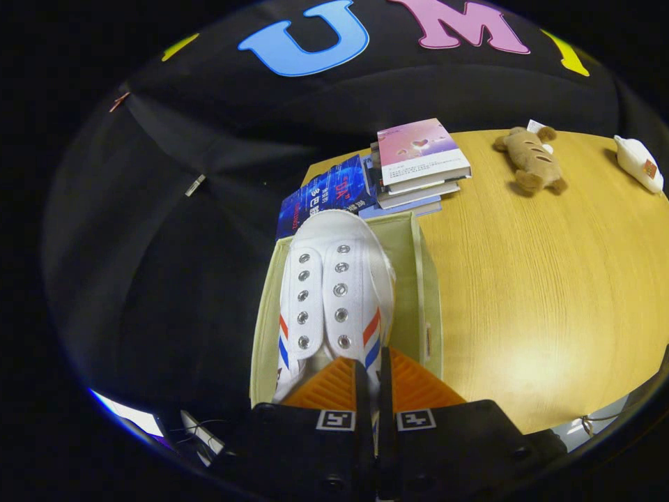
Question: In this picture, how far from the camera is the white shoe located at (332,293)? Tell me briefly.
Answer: In this image, the depth of the white shoe located at (332,293) is roughly 5.6 inches.

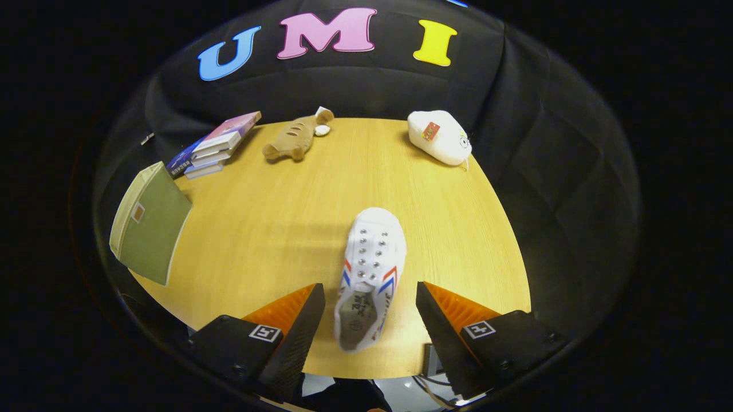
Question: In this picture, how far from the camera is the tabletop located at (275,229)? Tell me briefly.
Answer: In this image, the depth of the tabletop located at (275,229) is roughly 12.2 inches.

